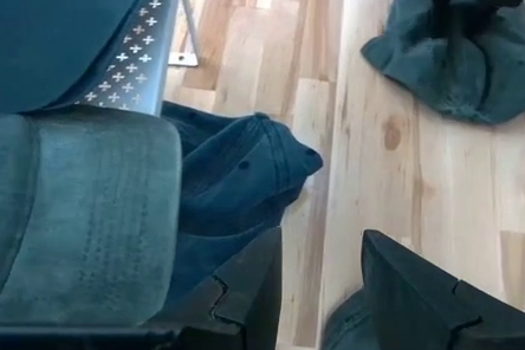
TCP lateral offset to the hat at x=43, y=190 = left: 5.3in
